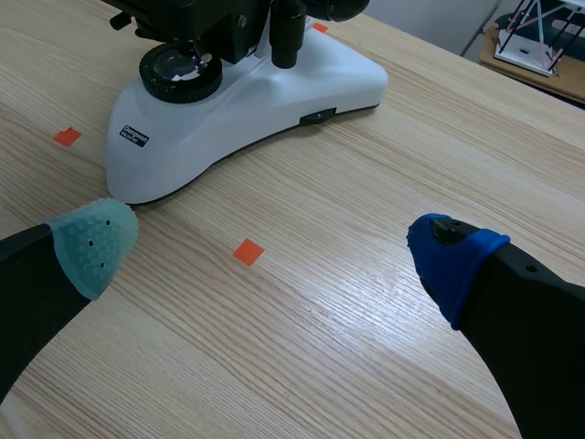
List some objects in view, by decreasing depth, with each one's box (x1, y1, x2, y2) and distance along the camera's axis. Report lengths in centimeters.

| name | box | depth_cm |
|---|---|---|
| orange square sticker | [53, 127, 81, 146] | 34.2 |
| orange square sticker | [234, 239, 264, 265] | 30.3 |
| white and black microscope | [104, 0, 388, 205] | 29.7 |

